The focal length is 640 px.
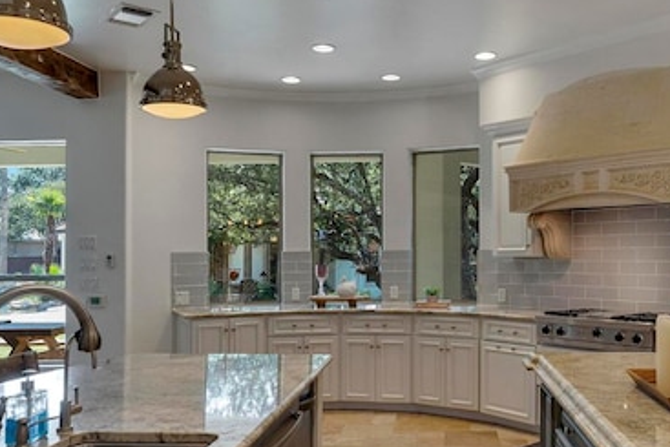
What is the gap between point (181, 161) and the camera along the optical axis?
6097 millimetres

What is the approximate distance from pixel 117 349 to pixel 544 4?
424 cm

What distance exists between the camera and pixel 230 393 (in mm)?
2336

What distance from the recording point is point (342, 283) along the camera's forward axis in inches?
236

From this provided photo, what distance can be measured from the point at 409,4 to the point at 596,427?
3.00 metres

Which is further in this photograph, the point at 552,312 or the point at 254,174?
the point at 254,174

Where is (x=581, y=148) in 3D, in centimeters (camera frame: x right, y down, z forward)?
(169, -51, 424)

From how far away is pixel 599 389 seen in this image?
6.39 ft

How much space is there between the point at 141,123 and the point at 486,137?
10.00 ft

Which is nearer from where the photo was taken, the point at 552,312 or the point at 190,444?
the point at 190,444

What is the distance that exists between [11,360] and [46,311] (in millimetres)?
3266

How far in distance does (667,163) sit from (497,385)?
2186mm

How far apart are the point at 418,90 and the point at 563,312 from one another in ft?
8.63

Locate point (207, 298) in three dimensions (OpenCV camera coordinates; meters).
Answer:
(-1.17, 0.71, 6.10)

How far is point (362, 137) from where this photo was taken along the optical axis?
6308 mm

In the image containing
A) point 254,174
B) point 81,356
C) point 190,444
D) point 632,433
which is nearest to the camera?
point 632,433

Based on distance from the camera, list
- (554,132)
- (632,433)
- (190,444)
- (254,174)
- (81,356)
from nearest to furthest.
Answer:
(632,433) < (190,444) < (554,132) < (81,356) < (254,174)

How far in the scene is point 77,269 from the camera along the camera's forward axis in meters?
5.62

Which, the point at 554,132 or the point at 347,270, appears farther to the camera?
the point at 347,270

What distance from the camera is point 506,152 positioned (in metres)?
5.16

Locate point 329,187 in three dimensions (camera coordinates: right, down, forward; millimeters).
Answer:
(-37, -359, 6408)

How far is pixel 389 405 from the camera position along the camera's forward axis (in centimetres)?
562

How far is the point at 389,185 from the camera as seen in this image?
6.20 m
